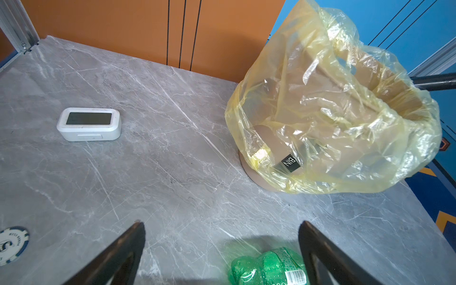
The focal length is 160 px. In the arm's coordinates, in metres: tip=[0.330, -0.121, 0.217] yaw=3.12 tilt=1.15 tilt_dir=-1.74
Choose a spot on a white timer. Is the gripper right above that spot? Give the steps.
White timer: pixel (84, 124)
Where the gripper would land: (180, 257)
Error right in the picture ~ -0.197 m
Error up in the picture ~ 0.180 m
Picture right, in the arm's axes = (cos(yaw), sin(yaw)) = (cos(3.12), sin(3.12)) = (-1.000, 0.022)
Picture up, in the arm's axes = (-sin(yaw), cos(yaw)) = (-0.022, -1.000)
Move = error right * picture right + error up * picture up = -0.197 * (-1.000, 0.022) + 0.180 * (-0.022, -1.000) = (0.193, -0.184) m
New position = tip + move = (0.330, -0.121) + (0.193, -0.184) = (0.523, -0.305) m
Length of the move = sqrt(0.193**2 + (-0.184)**2) = 0.267 m
Lined up (within 0.02 m)? 0.267 >= 0.02, so no
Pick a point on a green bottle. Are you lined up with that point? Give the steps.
Green bottle: pixel (277, 267)
Where the gripper would land: (180, 257)
Error right in the picture ~ 0.133 m
Error up in the picture ~ -0.014 m
Picture right, in the arm's axes = (cos(yaw), sin(yaw)) = (cos(3.12), sin(3.12)) = (-1.000, 0.022)
Picture up, in the arm's axes = (-sin(yaw), cos(yaw)) = (-0.022, -1.000)
Move = error right * picture right + error up * picture up = 0.133 * (-1.000, 0.022) + (-0.014) * (-0.022, -1.000) = (-0.133, 0.017) m
New position = tip + move = (0.330, -0.121) + (-0.133, 0.017) = (0.197, -0.104) m
Length of the move = sqrt((-0.133)**2 + 0.017**2) = 0.134 m
Lined up (within 0.02 m)? 0.134 >= 0.02, so no
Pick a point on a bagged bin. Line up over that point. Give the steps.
Bagged bin: pixel (333, 123)
Where the gripper would land: (180, 257)
Error right in the picture ~ 0.107 m
Error up in the picture ~ 0.088 m
Picture right, in the arm's axes = (cos(yaw), sin(yaw)) = (cos(3.12), sin(3.12)) = (-1.000, 0.022)
Picture up, in the arm's axes = (-sin(yaw), cos(yaw)) = (-0.022, -1.000)
Move = error right * picture right + error up * picture up = 0.107 * (-1.000, 0.022) + 0.088 * (-0.022, -1.000) = (-0.109, -0.086) m
New position = tip + move = (0.330, -0.121) + (-0.109, -0.086) = (0.221, -0.207) m
Length of the move = sqrt((-0.109)**2 + (-0.086)**2) = 0.139 m
Lined up before the move (within 0.02 m)? 0.139 >= 0.02, so no
